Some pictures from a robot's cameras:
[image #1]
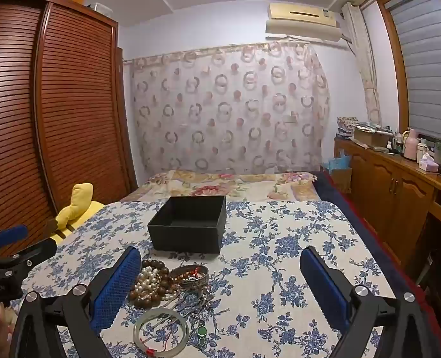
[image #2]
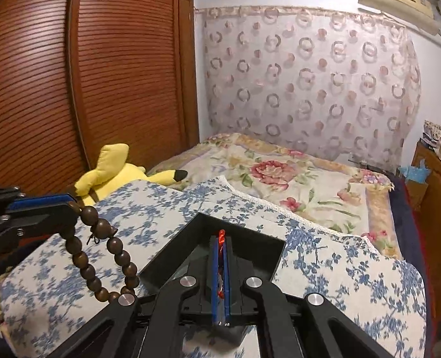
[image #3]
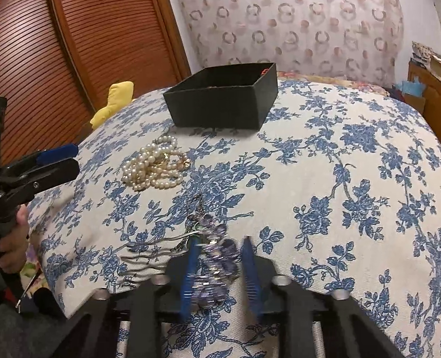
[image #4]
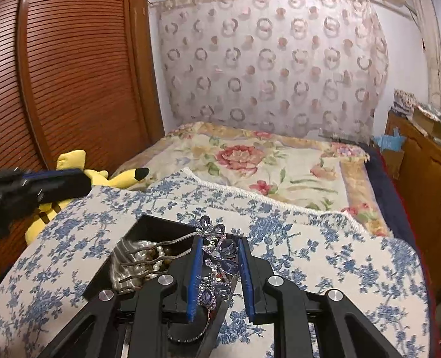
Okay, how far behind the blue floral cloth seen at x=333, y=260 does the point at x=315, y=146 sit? about 91.1 cm
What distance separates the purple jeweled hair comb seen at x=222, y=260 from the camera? about 11.7 cm
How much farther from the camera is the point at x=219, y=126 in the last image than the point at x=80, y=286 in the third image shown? 123.6 cm
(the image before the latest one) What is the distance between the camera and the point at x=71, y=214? about 19.9 cm
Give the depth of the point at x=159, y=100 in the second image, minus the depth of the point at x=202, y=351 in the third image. 100.1 cm
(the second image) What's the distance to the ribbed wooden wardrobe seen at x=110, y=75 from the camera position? about 73.7 cm
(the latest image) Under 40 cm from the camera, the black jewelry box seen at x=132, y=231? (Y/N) Y
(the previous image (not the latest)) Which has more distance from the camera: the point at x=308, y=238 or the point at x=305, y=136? the point at x=305, y=136
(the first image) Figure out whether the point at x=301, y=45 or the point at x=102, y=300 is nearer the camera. the point at x=102, y=300
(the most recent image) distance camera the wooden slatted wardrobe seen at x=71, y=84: about 64.8 cm
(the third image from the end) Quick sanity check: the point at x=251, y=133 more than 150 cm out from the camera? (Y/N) Y
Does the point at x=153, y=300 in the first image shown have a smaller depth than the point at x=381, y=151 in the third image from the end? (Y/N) Y
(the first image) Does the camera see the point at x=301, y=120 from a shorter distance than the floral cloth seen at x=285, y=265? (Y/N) N
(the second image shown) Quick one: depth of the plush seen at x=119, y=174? about 64.7 cm
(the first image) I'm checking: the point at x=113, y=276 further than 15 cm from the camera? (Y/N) N
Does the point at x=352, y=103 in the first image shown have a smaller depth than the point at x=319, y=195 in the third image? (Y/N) N
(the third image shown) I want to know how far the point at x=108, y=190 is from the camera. about 21.3 cm
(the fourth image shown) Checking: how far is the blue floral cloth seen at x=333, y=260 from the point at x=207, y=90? about 202.5 cm
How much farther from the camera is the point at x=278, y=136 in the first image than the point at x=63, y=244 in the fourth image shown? 187.8 cm
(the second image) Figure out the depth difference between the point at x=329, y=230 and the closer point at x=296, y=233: about 34.6 cm
